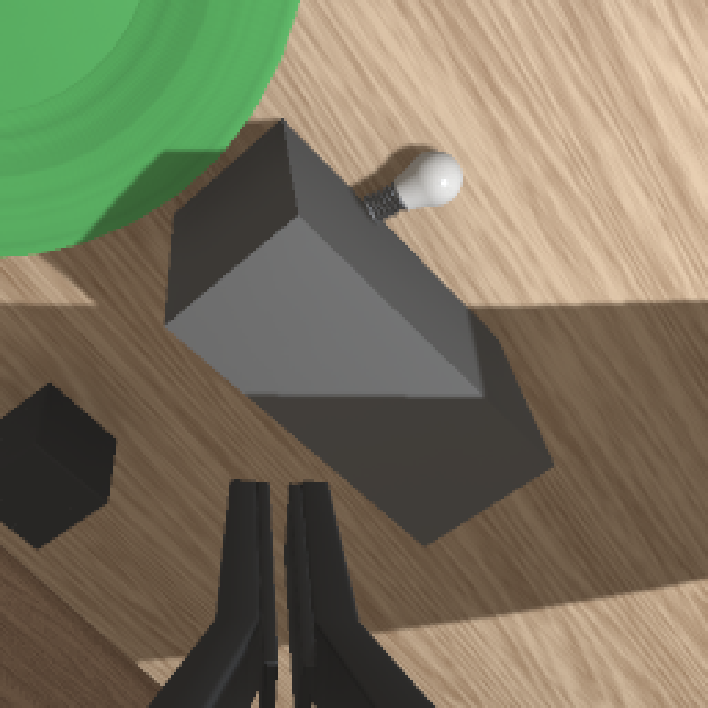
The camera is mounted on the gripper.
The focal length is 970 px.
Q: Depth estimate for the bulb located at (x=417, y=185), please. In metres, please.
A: 0.34 metres.
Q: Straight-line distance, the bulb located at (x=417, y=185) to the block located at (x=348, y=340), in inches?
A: Approximately 3 inches.
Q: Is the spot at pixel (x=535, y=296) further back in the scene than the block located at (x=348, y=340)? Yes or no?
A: Yes
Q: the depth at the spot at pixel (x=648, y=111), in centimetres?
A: 35 centimetres or so.
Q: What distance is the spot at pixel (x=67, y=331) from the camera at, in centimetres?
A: Maybe 37 centimetres.
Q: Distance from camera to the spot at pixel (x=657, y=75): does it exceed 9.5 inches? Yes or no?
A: Yes
